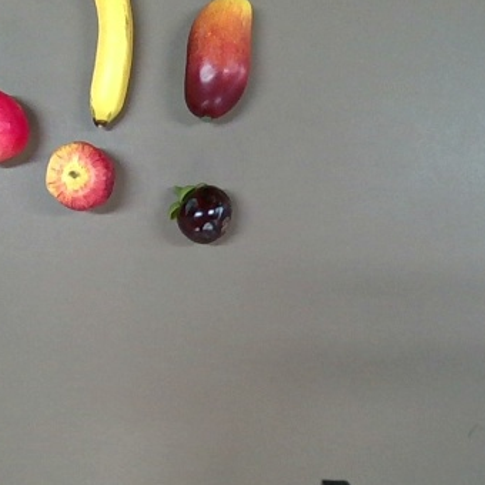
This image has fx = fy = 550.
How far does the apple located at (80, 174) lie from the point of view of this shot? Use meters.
0.554
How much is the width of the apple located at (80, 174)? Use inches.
2.7
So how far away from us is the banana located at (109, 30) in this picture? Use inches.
21.8
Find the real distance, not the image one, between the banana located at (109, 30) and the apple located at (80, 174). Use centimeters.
14.8
